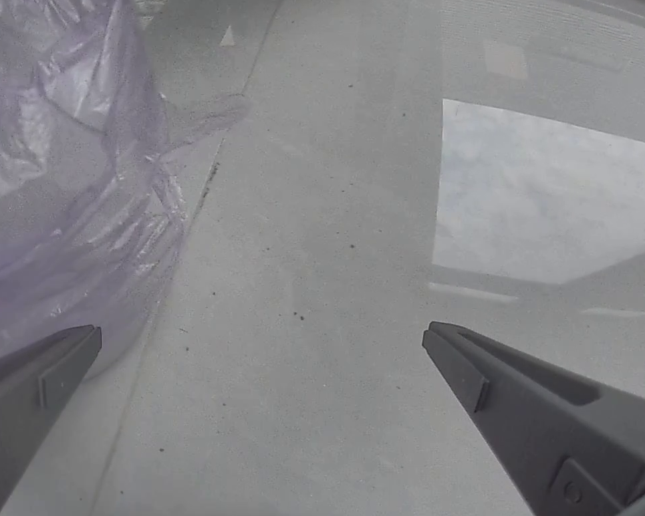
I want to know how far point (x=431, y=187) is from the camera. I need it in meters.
The depth is 0.233 meters.
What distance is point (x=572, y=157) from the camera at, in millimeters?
Around 231 millimeters.
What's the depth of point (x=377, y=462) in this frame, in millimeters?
The depth is 197 millimeters.
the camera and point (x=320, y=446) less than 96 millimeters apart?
no
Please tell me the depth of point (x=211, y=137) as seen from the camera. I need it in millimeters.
It's roughly 249 millimeters from the lens.
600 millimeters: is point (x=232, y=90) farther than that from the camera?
no
